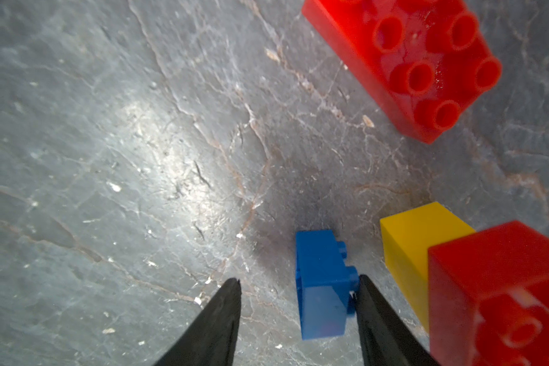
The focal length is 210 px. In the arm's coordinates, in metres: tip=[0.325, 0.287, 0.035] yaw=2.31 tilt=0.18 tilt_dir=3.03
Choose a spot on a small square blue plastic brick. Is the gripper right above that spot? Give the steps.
Small square blue plastic brick: at (325, 279)
Where the gripper would land: (298, 296)
Gap right in the image ≈ 0.009 m
Gap up in the image ≈ 0.016 m
Image right, in the arm's axes = (cos(yaw), sin(yaw)) = (cos(2.31), sin(2.31)) = (-0.674, 0.739)
Image up, in the arm's axes = (-sin(yaw), cos(yaw)) = (-0.739, -0.674)
Move = gap right · image right + gap up · image up = 0.009 · (-0.674, 0.739) + 0.016 · (-0.739, -0.674) = (-0.018, -0.004) m
New position = tip + move = (0.325, 0.287) + (-0.018, -0.004) = (0.307, 0.283) m
Length of the move = √((-0.018)² + (-0.004)²) = 0.018 m
Lined up (within 0.02 m)? 0.018 < 0.02, so yes
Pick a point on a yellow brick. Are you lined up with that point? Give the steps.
Yellow brick: at (419, 228)
Where the gripper would land: (298, 296)
Gap right in the image ≈ 0.058 m
Gap up in the image ≈ 0.025 m
Image right, in the arm's axes = (cos(yaw), sin(yaw)) = (cos(2.31), sin(2.31)) = (-0.674, 0.739)
Image up, in the arm's axes = (-sin(yaw), cos(yaw)) = (-0.739, -0.674)
Move = gap right · image right + gap up · image up = 0.058 · (-0.674, 0.739) + 0.025 · (-0.739, -0.674) = (-0.058, 0.026) m
New position = tip + move = (0.325, 0.287) + (-0.058, 0.026) = (0.267, 0.313) m
Length of the move = √((-0.058)² + 0.026²) = 0.064 m
Lined up (within 0.02 m)? 0.064 ≥ 0.02, so no
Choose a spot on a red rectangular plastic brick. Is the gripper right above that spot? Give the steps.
Red rectangular plastic brick: at (409, 42)
Where the gripper would land: (298, 296)
Gap right in the image ≈ 0.035 m
Gap up in the image ≈ 0.094 m
Image right, in the arm's axes = (cos(yaw), sin(yaw)) = (cos(2.31), sin(2.31)) = (-0.674, 0.739)
Image up, in the arm's axes = (-sin(yaw), cos(yaw)) = (-0.739, -0.674)
Move = gap right · image right + gap up · image up = 0.035 · (-0.674, 0.739) + 0.094 · (-0.739, -0.674) = (-0.093, -0.037) m
New position = tip + move = (0.325, 0.287) + (-0.093, -0.037) = (0.232, 0.250) m
Length of the move = √((-0.093)² + (-0.037)²) = 0.100 m
Lined up (within 0.02 m)? 0.100 ≥ 0.02, so no
